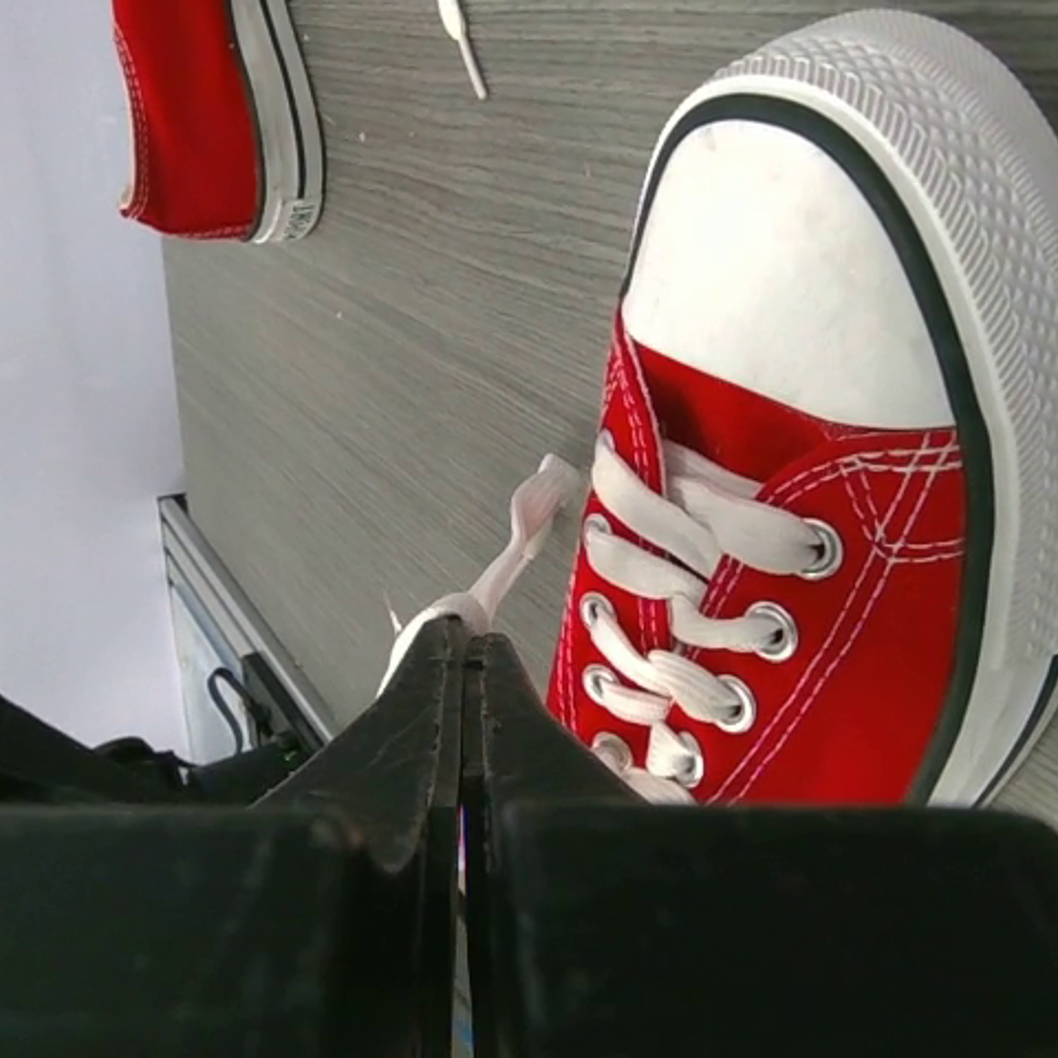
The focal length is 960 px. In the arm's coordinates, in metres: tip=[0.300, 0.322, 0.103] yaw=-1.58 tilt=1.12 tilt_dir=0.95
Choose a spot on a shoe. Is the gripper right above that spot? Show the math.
Shoe: pixel (223, 111)
Where the gripper would land: (672, 587)
Offset right in the picture ≈ -0.247 m
Offset up in the picture ≈ 0.094 m
Picture right, in the arm's axes = (cos(yaw), sin(yaw)) = (cos(-1.58), sin(-1.58)) = (-0.009, -1.000)
Picture up, in the arm's axes = (-sin(yaw), cos(yaw)) = (1.000, -0.009)
Move = offset right * picture right + offset up * picture up = -0.247 * (-0.009, -1.000) + 0.094 * (1.000, -0.009) = (0.096, 0.246) m
Target = tip + move = (0.300, 0.322) + (0.096, 0.246) = (0.396, 0.568) m
Distance to move = sqrt(0.096^2 + 0.246^2) = 0.264 m
Lined up (within 0.02 m)? 0.264 >= 0.02, so no
